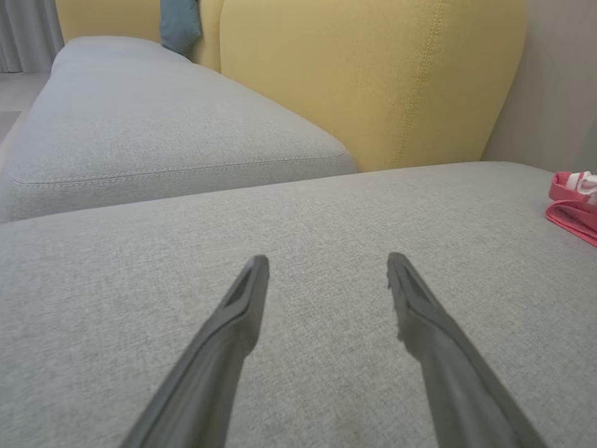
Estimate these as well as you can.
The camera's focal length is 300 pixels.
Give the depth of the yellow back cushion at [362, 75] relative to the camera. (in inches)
24 in

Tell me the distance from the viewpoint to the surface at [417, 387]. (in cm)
13 cm

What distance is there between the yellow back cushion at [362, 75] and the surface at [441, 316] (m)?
0.63 m

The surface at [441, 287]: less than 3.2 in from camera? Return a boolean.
False

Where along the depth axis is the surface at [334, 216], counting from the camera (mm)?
265 mm

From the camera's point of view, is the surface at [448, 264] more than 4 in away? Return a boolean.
True

